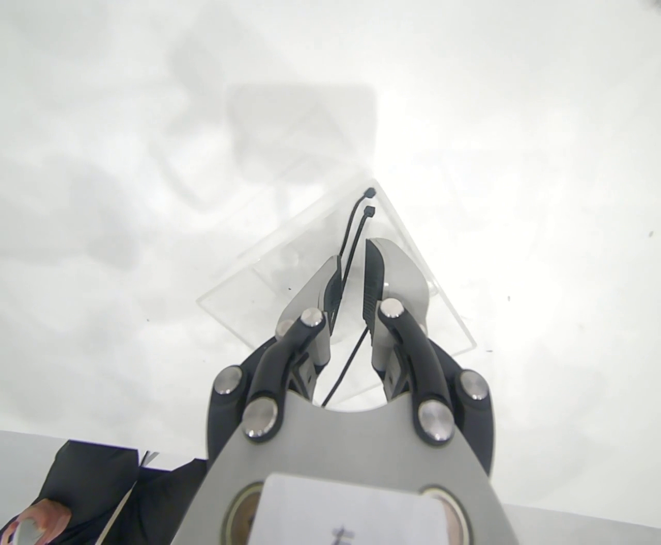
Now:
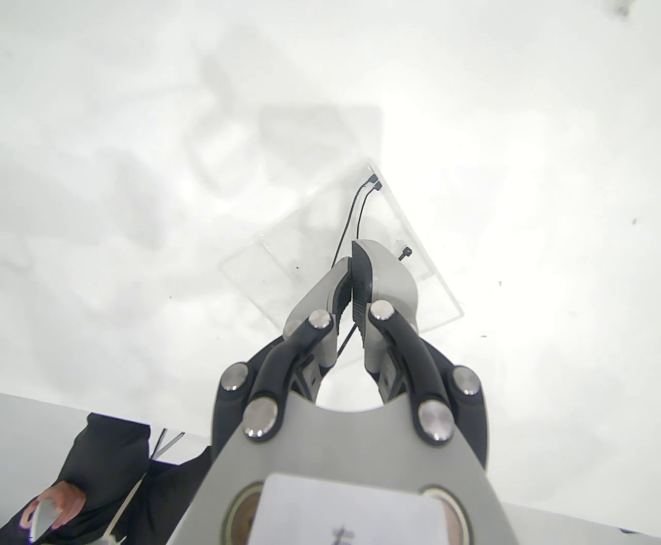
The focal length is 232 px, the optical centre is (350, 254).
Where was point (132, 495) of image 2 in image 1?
[123, 505]
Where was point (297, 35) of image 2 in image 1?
[284, 27]
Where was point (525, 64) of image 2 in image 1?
[542, 66]
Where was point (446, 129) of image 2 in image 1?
[454, 138]
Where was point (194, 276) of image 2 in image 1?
[174, 297]
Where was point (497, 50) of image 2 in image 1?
[512, 50]
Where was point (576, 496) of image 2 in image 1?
[570, 493]
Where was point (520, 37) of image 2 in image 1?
[539, 35]
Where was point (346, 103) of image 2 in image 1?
[342, 107]
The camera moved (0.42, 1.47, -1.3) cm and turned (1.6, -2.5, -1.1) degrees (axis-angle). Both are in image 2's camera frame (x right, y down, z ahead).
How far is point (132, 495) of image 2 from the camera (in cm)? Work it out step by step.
Same point in image 1: (123, 505)
Lens distortion: small
Corrected for the turn = (123, 505) rotated by (-1.6, 2.5, 1.1) degrees = (131, 504)
Parallax in y = 504 − 495 = 9 px, too small to triangulate
Depth ≈ 63.6 cm
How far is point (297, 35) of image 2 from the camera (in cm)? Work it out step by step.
Same point in image 1: (284, 27)
Lens distortion: small
Corrected for the turn = (284, 27) rotated by (-1.6, 2.5, 1.1) degrees = (301, 41)
Parallax in y = 41 − 35 = 6 px, too small to triangulate
Depth ≈ 11.0 cm
